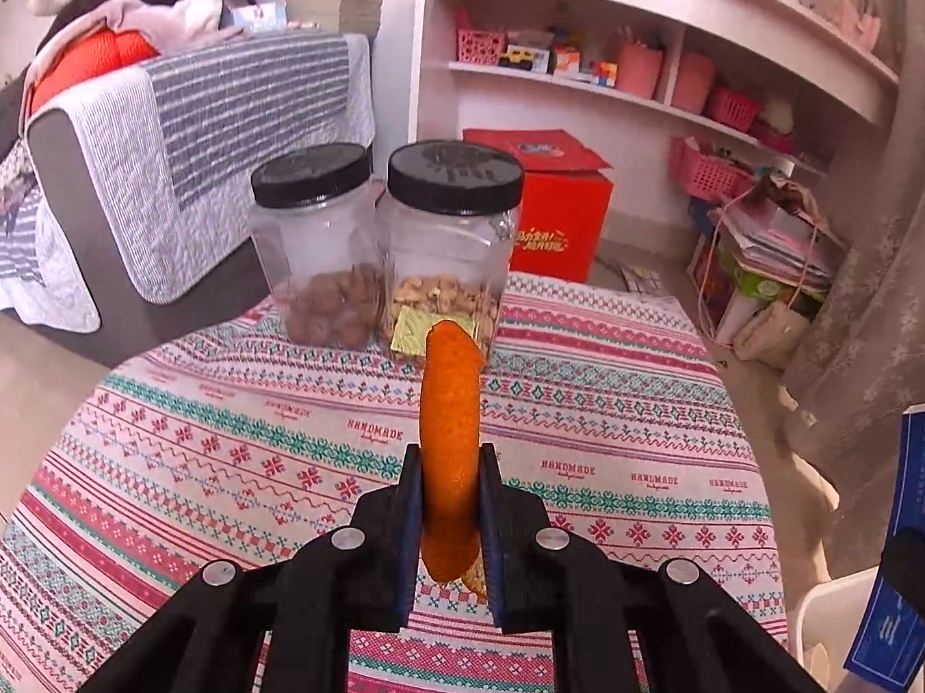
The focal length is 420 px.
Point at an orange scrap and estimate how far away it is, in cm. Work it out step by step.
Location: (449, 388)
Opposite edges: (421, 451), (477, 452)
Span in pixels = sqrt((477 - 421)^2 + (452 - 451)^2) = 56 px
Real span ≈ 1.4 cm
Distance from the camera = focal length * real span / span in pixels = 420 * 1.4 / 56 = 10.5 cm
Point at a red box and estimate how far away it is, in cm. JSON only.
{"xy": [566, 194], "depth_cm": 71.4}
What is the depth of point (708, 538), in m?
0.243
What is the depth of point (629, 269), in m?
1.017
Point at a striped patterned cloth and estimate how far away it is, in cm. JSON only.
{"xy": [232, 441], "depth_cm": 28.1}
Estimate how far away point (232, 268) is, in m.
0.602
